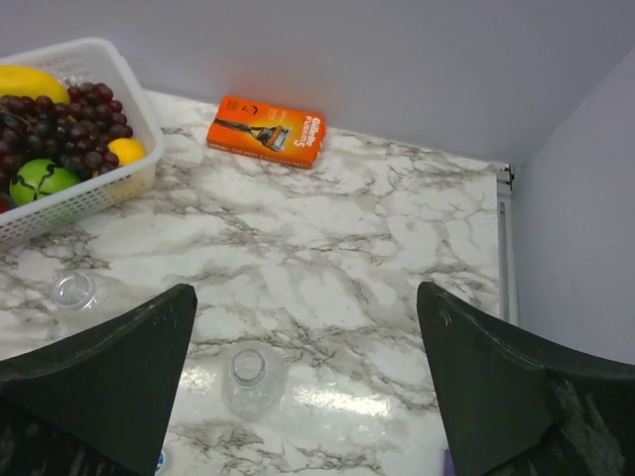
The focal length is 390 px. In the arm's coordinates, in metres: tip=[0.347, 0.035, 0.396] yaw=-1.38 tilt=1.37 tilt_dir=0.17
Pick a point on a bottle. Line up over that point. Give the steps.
Bottle: pixel (254, 372)
Going straight down, the gripper lands at: (288, 400)
Error right in the picture ≈ -0.043 m
Error up in the picture ≈ 0.034 m
Picture right, in the arm's axes = (cos(yaw), sin(yaw)) = (cos(-1.38), sin(-1.38)) = (0.190, -0.982)
Picture up, in the arm's axes = (-sin(yaw), cos(yaw)) = (0.982, 0.190)
Move = error right · picture right + error up · picture up = -0.043 · (0.190, -0.982) + 0.034 · (0.982, 0.190) = (0.025, 0.049) m
Target = tip + move = (0.347, 0.035) + (0.025, 0.049) = (0.372, 0.084) m
Distance to move = √(0.025² + 0.049²) = 0.055 m
Already lined up (within 0.02 m)? 0.055 ≥ 0.02, so no
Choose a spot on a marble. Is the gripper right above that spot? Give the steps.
Marble: pixel (305, 262)
Going straight down, the gripper lands at: (288, 400)
Error right in the picture ≈ 0.020 m
Error up in the picture ≈ 0.189 m
Picture right, in the arm's axes = (cos(yaw), sin(yaw)) = (cos(-1.38), sin(-1.38)) = (0.190, -0.982)
Picture up, in the arm's axes = (-sin(yaw), cos(yaw)) = (0.982, 0.190)
Move = error right · picture right + error up · picture up = 0.020 · (0.190, -0.982) + 0.189 · (0.982, 0.190) = (0.189, 0.016) m
Target = tip + move = (0.347, 0.035) + (0.189, 0.016) = (0.536, 0.051) m
Distance to move = √(0.189² + 0.016²) = 0.190 m
Lined up (within 0.02 m)? 0.190 ≥ 0.02, so no
